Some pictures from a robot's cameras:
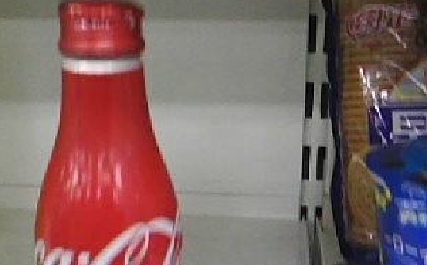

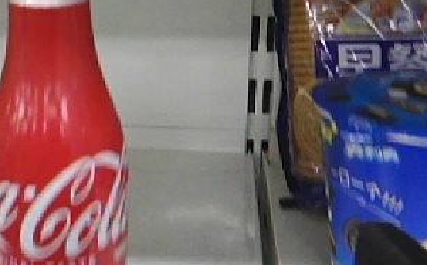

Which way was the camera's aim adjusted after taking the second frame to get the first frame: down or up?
up
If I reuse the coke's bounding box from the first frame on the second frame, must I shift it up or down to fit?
up
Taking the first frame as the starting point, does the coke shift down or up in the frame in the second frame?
up
